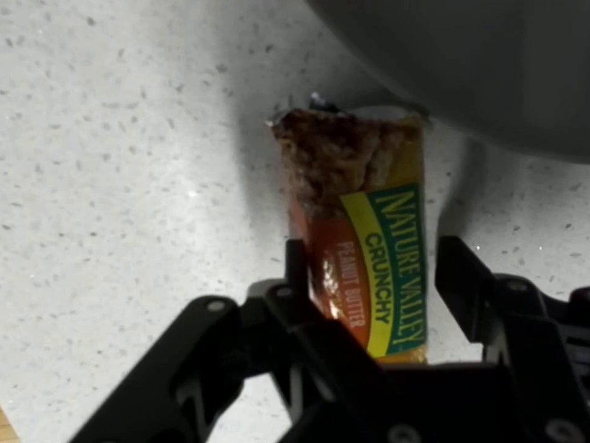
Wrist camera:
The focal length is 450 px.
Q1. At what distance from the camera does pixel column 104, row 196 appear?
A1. roughly 16.3 cm

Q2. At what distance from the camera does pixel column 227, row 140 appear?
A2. roughly 15.5 cm

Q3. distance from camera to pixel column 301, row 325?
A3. roughly 10.3 cm

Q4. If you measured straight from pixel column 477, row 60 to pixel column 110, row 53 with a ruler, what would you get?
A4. roughly 11.5 cm

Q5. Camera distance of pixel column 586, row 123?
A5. roughly 14.5 cm

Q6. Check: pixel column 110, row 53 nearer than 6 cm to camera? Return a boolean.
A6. false

